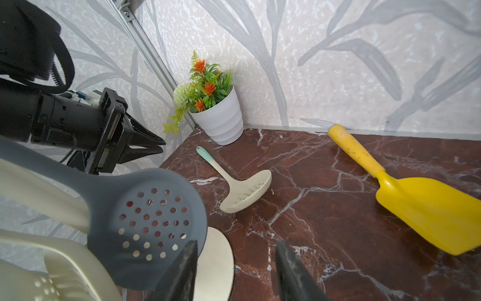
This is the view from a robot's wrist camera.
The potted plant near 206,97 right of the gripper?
no
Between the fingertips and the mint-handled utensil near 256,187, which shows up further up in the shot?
the mint-handled utensil near 256,187
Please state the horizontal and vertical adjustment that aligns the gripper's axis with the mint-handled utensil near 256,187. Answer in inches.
right 1.3, down 3.4
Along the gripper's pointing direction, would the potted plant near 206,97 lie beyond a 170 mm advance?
yes
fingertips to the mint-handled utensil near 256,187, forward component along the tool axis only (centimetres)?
16.4
